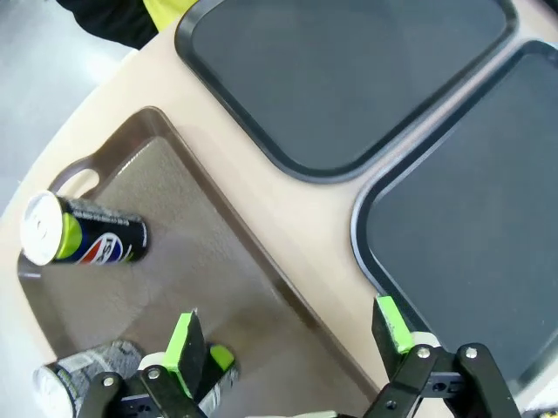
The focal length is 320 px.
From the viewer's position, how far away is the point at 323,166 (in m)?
0.266

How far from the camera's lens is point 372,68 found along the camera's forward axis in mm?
265

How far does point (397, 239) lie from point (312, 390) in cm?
15.3

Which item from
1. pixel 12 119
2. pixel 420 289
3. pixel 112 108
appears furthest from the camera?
pixel 12 119

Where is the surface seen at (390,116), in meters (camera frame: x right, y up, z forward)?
(0.099, 0.086, 0.259)

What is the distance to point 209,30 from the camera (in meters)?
0.299

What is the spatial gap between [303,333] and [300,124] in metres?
0.182

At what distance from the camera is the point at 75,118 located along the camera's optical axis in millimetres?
325

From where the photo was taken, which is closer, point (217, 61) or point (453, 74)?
point (453, 74)

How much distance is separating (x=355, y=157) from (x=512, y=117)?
0.169 m

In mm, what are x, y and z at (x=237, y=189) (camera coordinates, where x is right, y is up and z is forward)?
(-36, 21, 279)

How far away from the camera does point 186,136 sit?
293 millimetres

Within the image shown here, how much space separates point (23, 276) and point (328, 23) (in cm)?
46.2

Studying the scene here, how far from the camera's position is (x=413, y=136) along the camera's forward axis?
0.834 ft

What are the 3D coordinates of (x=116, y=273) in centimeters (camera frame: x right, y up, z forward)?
(-16.7, -6.3, 29.2)

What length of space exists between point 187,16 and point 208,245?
0.837 feet

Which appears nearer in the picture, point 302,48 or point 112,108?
point 302,48

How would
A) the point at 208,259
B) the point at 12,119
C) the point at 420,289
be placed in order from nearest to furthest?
the point at 420,289 → the point at 208,259 → the point at 12,119

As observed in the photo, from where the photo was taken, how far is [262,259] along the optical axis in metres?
0.266

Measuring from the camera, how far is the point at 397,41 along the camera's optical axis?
0.863ft

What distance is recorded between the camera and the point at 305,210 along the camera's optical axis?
0.267 meters

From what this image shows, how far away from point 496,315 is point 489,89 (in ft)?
0.706
